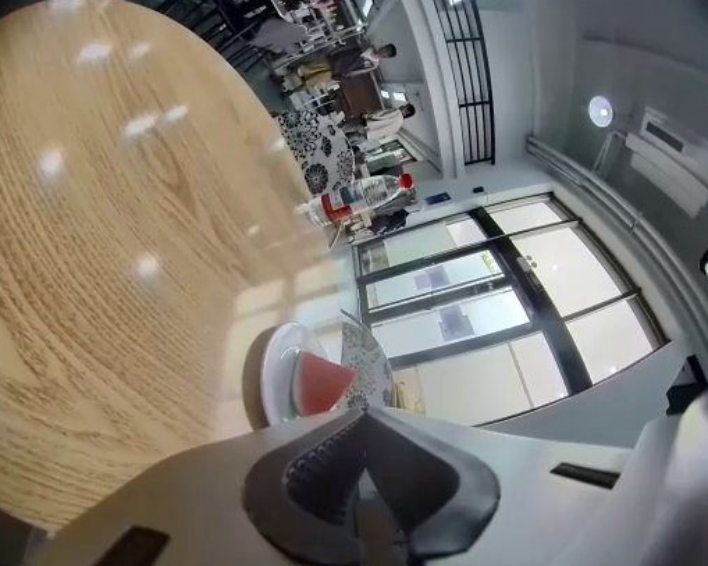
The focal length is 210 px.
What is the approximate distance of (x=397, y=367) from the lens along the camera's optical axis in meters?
2.442

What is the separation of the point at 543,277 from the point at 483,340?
4.317 ft

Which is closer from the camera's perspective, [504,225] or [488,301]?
[488,301]

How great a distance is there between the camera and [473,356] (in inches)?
84.17

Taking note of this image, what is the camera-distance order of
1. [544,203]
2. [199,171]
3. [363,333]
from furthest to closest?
[544,203] → [363,333] → [199,171]

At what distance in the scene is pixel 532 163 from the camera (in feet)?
10.753

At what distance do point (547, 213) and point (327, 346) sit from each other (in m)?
4.439

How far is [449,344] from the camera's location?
2353 mm

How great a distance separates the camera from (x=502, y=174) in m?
3.374

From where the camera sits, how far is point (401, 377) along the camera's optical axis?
7.682 ft

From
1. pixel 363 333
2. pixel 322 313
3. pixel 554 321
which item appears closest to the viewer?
pixel 322 313

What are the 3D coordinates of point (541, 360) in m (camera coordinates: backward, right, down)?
(-1.760, 2.129, 0.839)

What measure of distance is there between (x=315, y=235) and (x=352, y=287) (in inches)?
115.74

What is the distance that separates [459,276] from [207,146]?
10.331 ft

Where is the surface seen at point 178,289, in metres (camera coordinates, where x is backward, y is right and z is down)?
(-0.121, -0.120, 0.002)

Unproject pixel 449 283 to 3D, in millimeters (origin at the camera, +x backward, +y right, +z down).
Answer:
(-2837, 1375, -17)

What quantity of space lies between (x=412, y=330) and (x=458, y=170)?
340.8cm

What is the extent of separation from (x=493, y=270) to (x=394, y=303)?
1532mm

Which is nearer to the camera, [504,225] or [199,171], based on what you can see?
[199,171]

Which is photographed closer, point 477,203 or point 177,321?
point 177,321

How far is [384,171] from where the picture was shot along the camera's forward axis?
12.904 ft

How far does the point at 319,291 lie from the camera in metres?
0.362

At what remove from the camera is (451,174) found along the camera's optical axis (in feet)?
12.637
